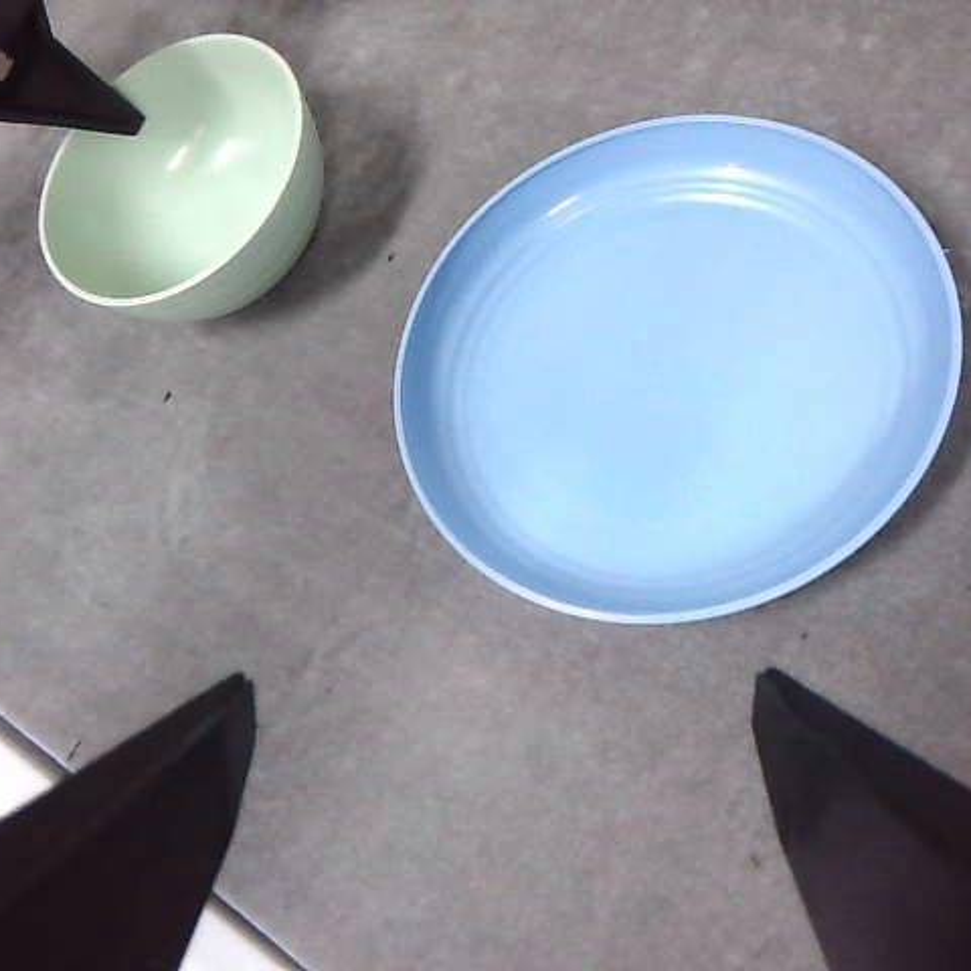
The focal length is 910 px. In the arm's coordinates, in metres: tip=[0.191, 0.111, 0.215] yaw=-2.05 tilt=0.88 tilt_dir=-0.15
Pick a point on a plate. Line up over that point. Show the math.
Plate: at (678, 365)
Going straight down, the gripper lands at: (717, 829)
Offset right in the picture ≈ 0.002 m
Offset up in the picture ≈ 0.163 m
Picture right, in the arm's axes = (cos(yaw), sin(yaw)) = (cos(-2.05), sin(-2.05)) = (-0.461, -0.887)
Picture up, in the arm's axes = (-sin(yaw), cos(yaw)) = (0.887, -0.461)
Move = offset right × picture right + offset up × picture up = 0.002 × (-0.461, -0.887) + 0.163 × (0.887, -0.461) = (0.144, -0.077) m
Target = tip + move = (0.191, 0.111) + (0.144, -0.077) = (0.335, 0.034) m
Distance to move = √(0.144² + (-0.077)²) = 0.163 m
Lined up before the move (within 0.02 m)? 0.163 ≥ 0.02, so no
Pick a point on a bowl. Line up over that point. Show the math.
Bowl: at (183, 181)
Going straight down, the gripper lands at: (717, 829)
Offset right in the picture ≈ -0.228 m
Offset up in the picture ≈ 0.303 m
Picture right, in the arm's axes = (cos(yaw), sin(yaw)) = (cos(-2.05), sin(-2.05)) = (-0.461, -0.887)
Picture up, in the arm's axes = (-sin(yaw), cos(yaw)) = (0.887, -0.461)
Move = offset right × picture right + offset up × picture up = -0.228 × (-0.461, -0.887) + 0.303 × (0.887, -0.461) = (0.374, 0.063) m
Target = tip + move = (0.191, 0.111) + (0.374, 0.063) = (0.565, 0.174) m
Distance to move = √(0.374² + 0.063²) = 0.379 m
Lined up before the move (within 0.02 m)? 0.379 ≥ 0.02, so no
